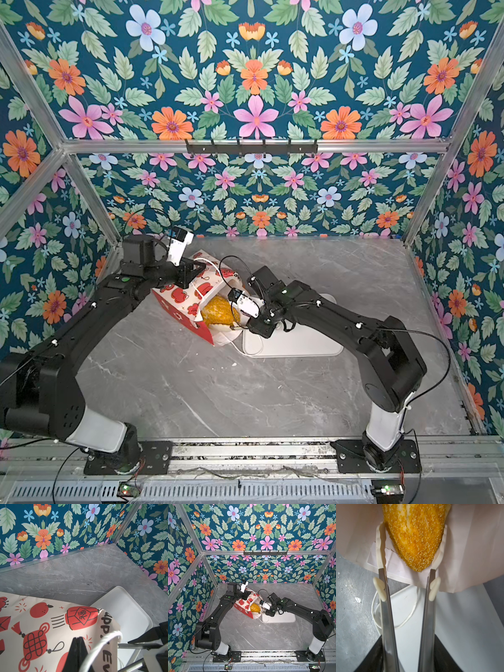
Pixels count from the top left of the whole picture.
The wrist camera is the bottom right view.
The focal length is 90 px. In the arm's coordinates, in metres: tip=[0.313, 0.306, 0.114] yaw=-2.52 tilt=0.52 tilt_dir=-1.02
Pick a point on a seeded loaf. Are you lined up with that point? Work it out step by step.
Seeded loaf: pixel (415, 533)
Spot straight below the gripper: (404, 614)
Gap right in the picture ≈ 0.010 m
Gap up in the picture ≈ 0.106 m
Picture right, in the arm's axes = (cos(yaw), sin(yaw)) = (cos(-2.52), sin(-2.52)) = (-0.813, -0.582)
Picture up, in the arm's axes = (-sin(yaw), cos(yaw)) = (0.582, -0.813)
Move = gap right · picture right + gap up · picture up = 0.010 · (-0.813, -0.582) + 0.106 · (0.582, -0.813) = (0.054, -0.092) m
Target = tip + move = (0.313, 0.306) + (0.054, -0.092) = (0.367, 0.214) m
Length of the move = √(0.054² + (-0.092)²) = 0.107 m
Lined up (within 0.02 m)? 0.107 ≥ 0.02, so no
